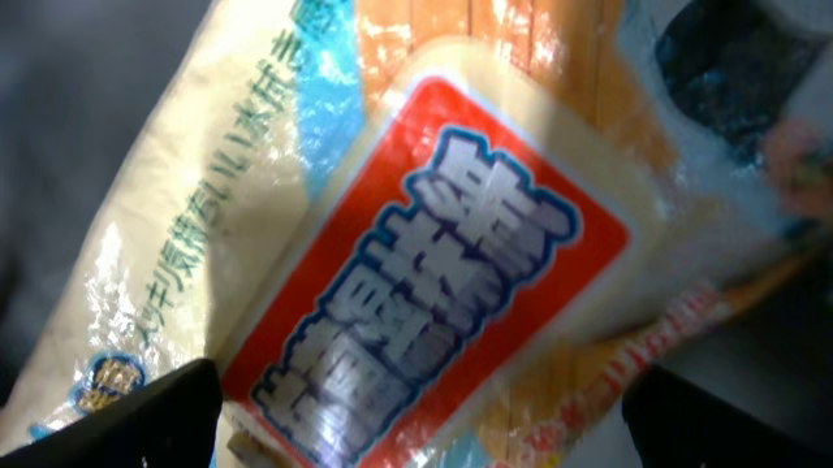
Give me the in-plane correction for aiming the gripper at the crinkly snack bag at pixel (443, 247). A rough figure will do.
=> Right by 0.01 metres; up by 0.03 metres
